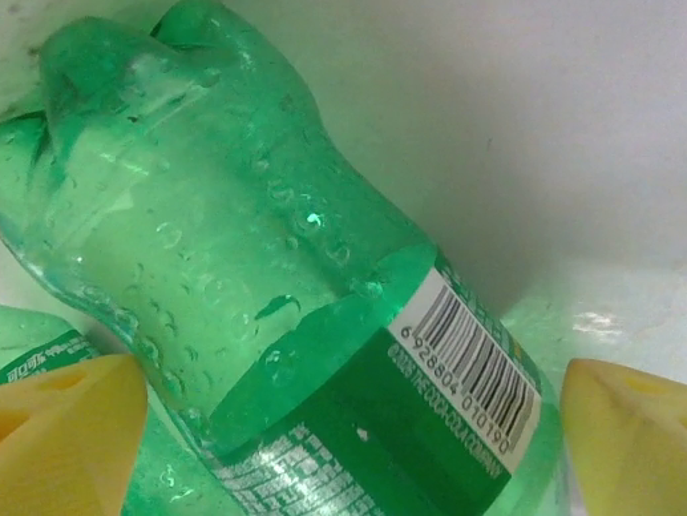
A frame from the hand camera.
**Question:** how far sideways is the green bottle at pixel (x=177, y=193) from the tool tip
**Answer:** 1.1 in to the left.

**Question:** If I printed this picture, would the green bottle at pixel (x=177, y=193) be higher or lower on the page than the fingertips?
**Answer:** Higher.

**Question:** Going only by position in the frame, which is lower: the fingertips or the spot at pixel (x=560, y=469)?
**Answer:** The spot at pixel (x=560, y=469).

